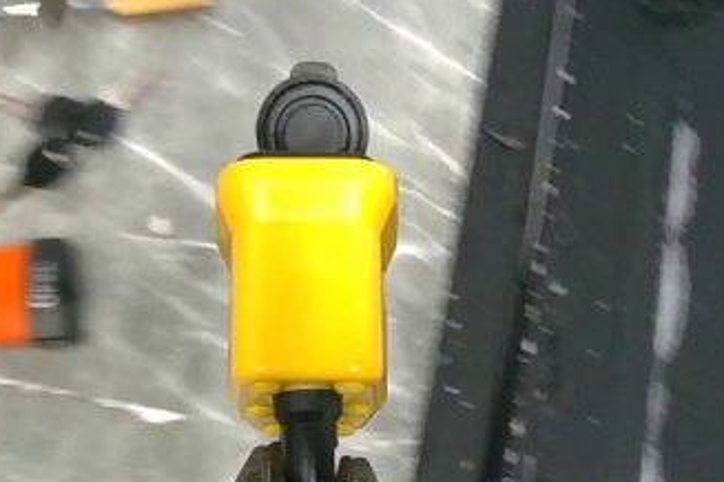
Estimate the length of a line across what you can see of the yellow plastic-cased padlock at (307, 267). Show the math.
Actual size ~ 3.4 cm
Endpoints: (307, 158), (307, 388)
Size in pixels = 388 - 158 = 230 px
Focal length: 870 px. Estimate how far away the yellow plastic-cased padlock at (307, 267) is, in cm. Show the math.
Depth = focal length * actual size / size in pixels = 870 * 3.4 / 230 = 12.9 cm
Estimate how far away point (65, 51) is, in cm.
41.1
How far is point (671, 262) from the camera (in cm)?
41.0
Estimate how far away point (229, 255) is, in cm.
13.5
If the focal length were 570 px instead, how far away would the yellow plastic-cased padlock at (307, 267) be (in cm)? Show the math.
Depth = focal length * actual size / size in pixels = 570 * 3.4 / 230 = 8.4 cm
